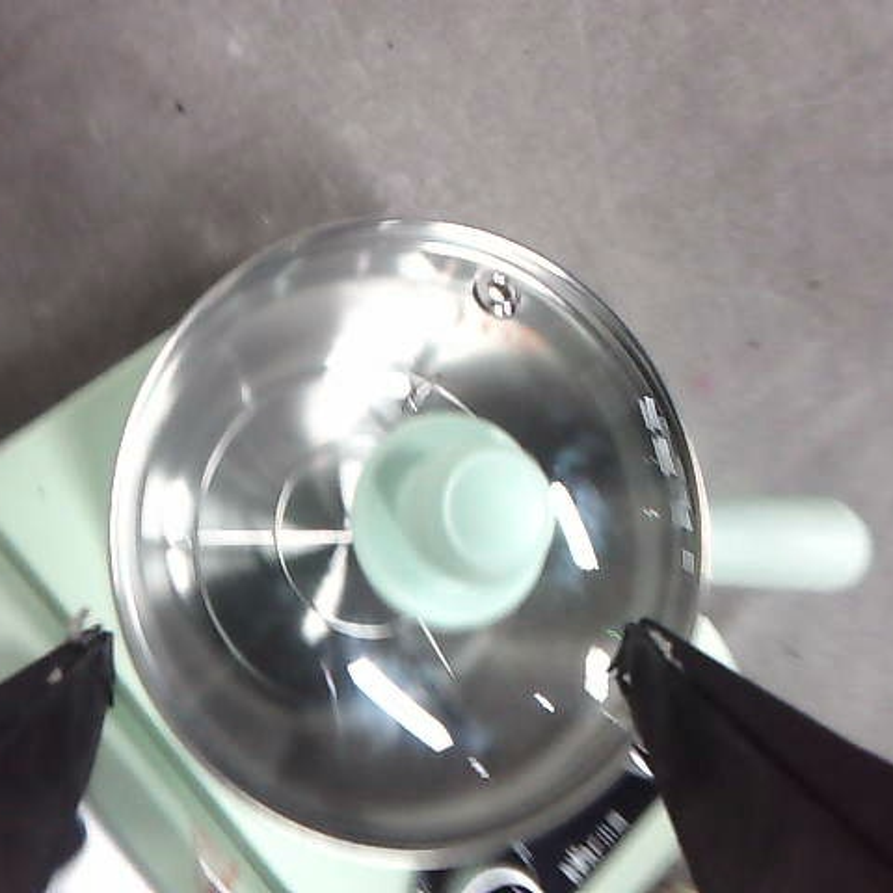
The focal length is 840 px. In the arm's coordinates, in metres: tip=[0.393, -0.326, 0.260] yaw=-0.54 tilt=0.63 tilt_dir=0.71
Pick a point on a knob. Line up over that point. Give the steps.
Knob: pixel (453, 518)
Going straight down, the gripper lands at: (286, 651)
Error right in the picture ≈ 0.025 m
Error up in the picture ≈ 0.027 m
Picture right, in the arm's axes = (cos(yaw), sin(yaw)) = (cos(-0.54), sin(-0.54)) = (0.858, -0.514)
Picture up, in the arm's axes = (-sin(yaw), cos(yaw)) = (0.514, 0.858)
Move = error right × picture right + error up × picture up = 0.025 × (0.858, -0.514) + 0.027 × (0.514, 0.858) = (0.035, 0.010) m
New position = tip + move = (0.393, -0.326) + (0.035, 0.010) = (0.428, -0.316) m
Length of the move = √(0.035² + 0.010²) = 0.036 m
Lined up to begin with (within 0.02 m)? 0.036 ≥ 0.02, so no
